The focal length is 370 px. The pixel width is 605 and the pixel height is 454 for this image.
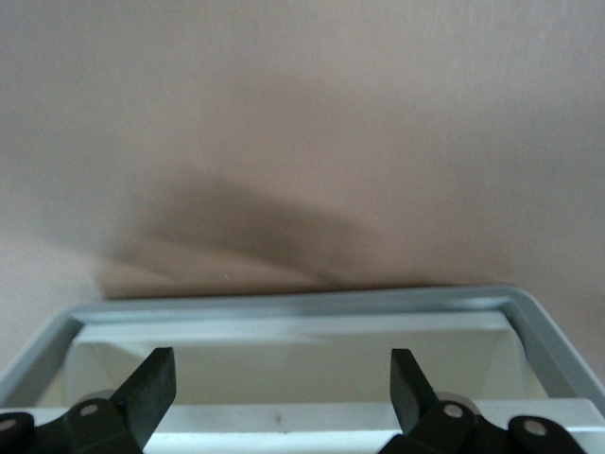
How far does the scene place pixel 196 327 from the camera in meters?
0.21

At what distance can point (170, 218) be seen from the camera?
0.666 feet

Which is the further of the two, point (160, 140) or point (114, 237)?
point (114, 237)

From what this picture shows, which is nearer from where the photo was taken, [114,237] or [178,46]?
[178,46]

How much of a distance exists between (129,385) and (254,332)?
0.09 metres

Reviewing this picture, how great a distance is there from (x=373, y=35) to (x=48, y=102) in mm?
153

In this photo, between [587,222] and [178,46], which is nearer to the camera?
[178,46]

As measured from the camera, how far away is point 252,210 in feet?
0.65

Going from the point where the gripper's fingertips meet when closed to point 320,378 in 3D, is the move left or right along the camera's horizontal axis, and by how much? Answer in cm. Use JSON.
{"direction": "right", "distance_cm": 2.0}

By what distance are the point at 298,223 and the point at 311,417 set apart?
9.5 centimetres

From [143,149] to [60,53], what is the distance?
0.05m

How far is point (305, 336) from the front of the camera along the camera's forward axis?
20.5 cm

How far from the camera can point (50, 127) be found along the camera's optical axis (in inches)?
7.04

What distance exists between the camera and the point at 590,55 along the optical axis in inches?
5.82

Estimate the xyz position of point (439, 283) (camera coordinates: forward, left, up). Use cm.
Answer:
(21.6, -7.9, -3.1)

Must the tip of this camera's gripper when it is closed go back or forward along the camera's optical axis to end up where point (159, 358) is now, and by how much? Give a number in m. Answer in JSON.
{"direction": "back", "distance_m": 0.027}

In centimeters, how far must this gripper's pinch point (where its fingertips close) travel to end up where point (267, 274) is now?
6.7

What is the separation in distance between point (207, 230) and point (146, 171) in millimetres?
44

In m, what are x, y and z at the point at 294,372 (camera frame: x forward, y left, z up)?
(0.220, 0.007, -0.085)

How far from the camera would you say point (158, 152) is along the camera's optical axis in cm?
18.2

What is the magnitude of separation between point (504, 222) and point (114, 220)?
0.697 feet

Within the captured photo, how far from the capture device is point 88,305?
0.746 feet

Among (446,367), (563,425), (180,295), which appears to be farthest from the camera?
(180,295)

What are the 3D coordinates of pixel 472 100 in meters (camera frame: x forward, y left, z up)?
(0.160, -0.073, 0.057)

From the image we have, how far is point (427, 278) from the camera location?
0.702 feet

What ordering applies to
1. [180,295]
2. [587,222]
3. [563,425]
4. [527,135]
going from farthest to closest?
[180,295]
[587,222]
[527,135]
[563,425]

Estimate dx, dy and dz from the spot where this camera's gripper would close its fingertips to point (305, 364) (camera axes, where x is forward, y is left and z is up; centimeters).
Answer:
(5.3, -1.1, -1.7)
